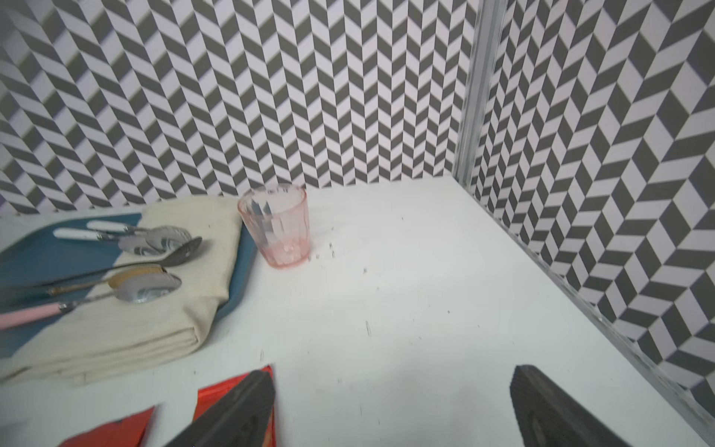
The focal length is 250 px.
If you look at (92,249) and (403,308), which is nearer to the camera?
(403,308)

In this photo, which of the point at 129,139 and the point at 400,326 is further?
the point at 129,139

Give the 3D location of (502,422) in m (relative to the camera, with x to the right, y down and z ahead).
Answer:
(0.100, 0.134, 0.188)

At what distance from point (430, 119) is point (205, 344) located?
1.627 ft

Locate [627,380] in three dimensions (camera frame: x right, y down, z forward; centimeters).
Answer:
(22.4, 12.1, 21.5)

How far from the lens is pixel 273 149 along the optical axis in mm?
469

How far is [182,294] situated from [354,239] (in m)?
0.208

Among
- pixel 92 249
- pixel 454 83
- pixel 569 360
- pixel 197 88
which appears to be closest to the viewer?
pixel 569 360

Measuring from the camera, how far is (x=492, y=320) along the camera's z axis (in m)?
0.260

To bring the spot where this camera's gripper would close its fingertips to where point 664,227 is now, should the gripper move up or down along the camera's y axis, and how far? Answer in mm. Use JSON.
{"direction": "up", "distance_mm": 55}

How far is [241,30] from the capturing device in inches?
14.61

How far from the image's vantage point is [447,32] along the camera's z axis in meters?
0.431

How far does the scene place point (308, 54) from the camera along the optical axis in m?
0.405

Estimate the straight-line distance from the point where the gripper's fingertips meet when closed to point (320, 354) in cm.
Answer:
15.1

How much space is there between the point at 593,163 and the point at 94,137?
72.1 cm

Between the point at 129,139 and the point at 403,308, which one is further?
the point at 129,139

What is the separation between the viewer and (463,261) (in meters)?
0.334

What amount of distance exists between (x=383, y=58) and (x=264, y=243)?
0.355m

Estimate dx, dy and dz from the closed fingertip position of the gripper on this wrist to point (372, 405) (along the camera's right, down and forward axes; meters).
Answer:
(-0.002, 0.077, 0.101)

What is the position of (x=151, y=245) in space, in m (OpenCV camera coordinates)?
(-0.276, 0.017, 0.317)

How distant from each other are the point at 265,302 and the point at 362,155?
33.8 centimetres

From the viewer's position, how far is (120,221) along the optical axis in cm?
41.0

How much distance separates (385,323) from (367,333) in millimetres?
21

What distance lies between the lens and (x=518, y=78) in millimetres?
400

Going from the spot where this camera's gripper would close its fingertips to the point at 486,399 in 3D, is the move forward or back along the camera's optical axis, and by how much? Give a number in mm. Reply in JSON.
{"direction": "forward", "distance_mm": 105}

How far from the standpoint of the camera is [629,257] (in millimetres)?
275

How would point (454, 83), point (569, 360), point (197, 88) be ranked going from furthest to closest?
point (454, 83)
point (197, 88)
point (569, 360)
